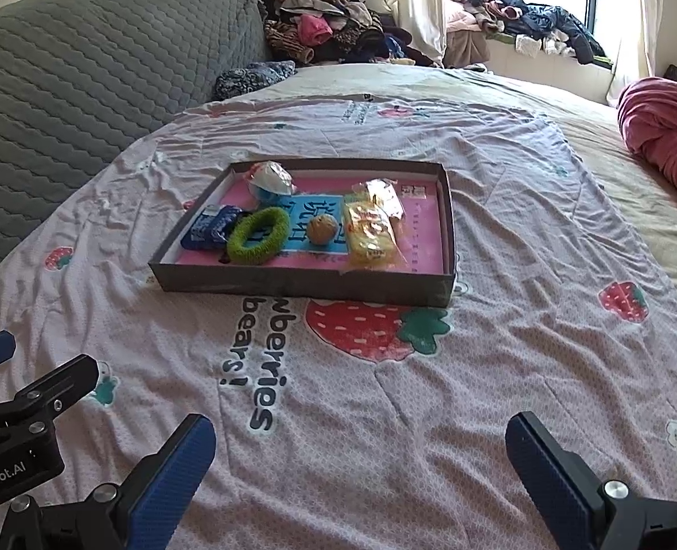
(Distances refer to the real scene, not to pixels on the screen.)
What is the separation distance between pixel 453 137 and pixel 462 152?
4.8 centimetres

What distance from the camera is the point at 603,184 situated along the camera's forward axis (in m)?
0.478

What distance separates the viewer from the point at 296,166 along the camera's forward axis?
490mm

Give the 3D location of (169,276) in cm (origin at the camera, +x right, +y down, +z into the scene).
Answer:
(-17.6, -0.2, 33.8)

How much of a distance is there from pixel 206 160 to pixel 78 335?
40.0 cm

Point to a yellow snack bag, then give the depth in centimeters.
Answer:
[369,232], 30.7 centimeters

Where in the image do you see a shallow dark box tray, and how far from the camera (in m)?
[303, 284], 0.314 m

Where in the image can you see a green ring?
(259, 235)

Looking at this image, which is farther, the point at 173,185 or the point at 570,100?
the point at 570,100

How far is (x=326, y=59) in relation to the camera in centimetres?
160.2

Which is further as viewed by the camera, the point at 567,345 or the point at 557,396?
the point at 567,345

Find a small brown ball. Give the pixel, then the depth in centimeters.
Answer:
(323, 229), 35.6 centimeters

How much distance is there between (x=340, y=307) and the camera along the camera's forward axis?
30.9cm

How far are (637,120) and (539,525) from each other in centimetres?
87.5

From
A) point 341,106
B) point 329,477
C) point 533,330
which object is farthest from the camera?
point 341,106

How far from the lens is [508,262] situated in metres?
0.335

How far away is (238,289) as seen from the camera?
332 millimetres

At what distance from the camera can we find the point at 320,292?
0.317 metres

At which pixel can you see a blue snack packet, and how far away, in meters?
[209,226], 0.383 meters

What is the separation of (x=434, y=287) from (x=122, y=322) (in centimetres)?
30.6

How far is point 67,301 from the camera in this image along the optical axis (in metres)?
0.335

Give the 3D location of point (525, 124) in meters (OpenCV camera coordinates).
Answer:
(0.423, -0.365, 0.683)
